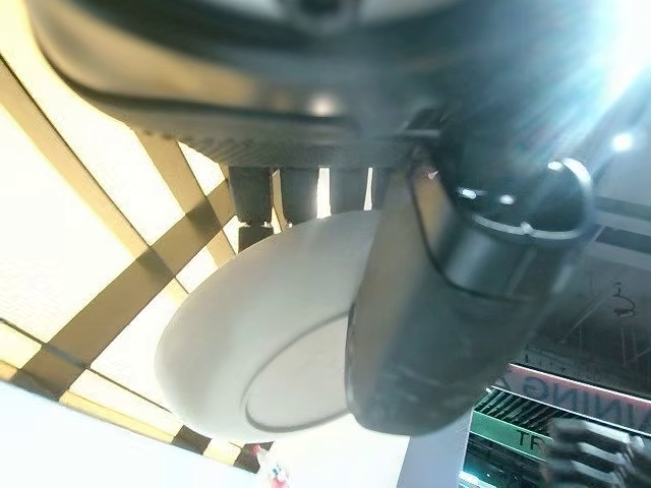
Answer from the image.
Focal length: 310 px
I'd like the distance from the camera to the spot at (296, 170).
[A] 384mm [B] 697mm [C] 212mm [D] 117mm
D

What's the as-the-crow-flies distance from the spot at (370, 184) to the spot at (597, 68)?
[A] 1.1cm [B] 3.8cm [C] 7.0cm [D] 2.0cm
C

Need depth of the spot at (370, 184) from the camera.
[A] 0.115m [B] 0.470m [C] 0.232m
A

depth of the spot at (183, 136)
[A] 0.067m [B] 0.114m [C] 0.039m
A

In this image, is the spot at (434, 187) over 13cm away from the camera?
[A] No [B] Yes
A

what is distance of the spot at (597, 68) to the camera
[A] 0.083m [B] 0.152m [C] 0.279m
A

